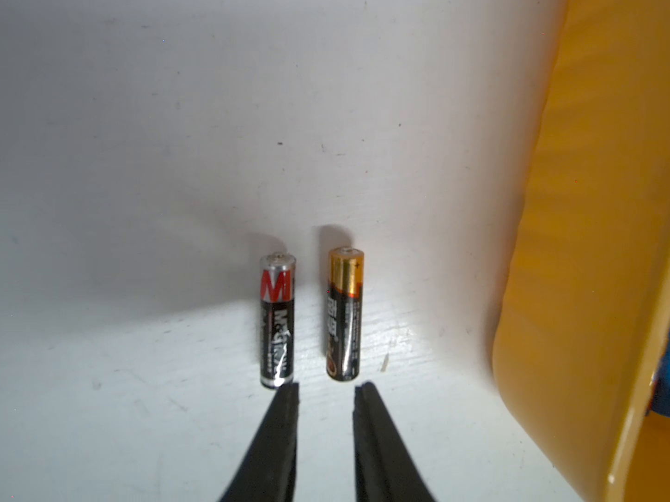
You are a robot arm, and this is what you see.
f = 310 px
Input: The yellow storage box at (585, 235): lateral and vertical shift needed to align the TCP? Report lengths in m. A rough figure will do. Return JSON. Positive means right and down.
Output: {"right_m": 0.08, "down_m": -0.04}
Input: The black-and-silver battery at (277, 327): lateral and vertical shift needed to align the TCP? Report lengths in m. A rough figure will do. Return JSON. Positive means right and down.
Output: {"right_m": -0.02, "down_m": 0.00}
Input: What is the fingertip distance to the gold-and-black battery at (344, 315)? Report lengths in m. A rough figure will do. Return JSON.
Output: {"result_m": 0.03}
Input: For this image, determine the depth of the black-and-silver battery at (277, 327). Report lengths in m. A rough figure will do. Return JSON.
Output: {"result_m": 0.12}
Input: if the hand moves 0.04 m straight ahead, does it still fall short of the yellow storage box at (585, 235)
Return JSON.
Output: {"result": false}
